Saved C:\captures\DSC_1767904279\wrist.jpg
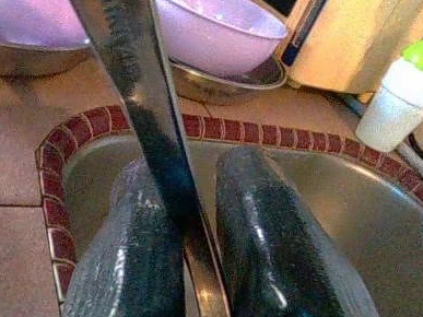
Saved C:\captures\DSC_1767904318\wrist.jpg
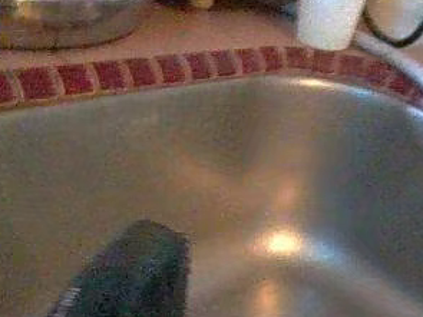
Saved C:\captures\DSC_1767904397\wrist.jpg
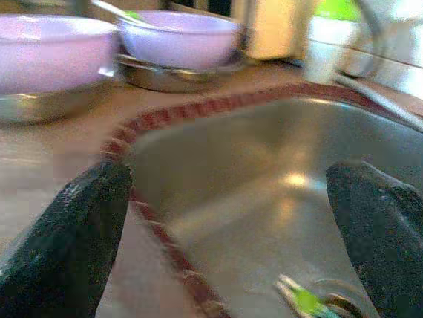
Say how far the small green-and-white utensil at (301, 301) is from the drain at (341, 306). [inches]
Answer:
1.8
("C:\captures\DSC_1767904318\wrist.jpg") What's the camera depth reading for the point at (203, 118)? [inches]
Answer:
14.0
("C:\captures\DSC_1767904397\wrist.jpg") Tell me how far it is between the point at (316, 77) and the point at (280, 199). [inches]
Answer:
6.9
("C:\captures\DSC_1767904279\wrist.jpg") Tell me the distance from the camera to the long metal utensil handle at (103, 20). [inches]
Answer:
2.1
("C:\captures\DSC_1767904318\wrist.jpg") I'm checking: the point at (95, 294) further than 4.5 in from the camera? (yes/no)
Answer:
no
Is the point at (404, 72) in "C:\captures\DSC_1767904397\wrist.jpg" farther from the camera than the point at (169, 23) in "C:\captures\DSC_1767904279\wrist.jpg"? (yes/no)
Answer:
yes
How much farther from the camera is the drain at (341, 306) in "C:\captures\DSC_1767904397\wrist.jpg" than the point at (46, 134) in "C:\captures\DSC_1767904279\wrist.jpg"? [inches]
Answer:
3.2
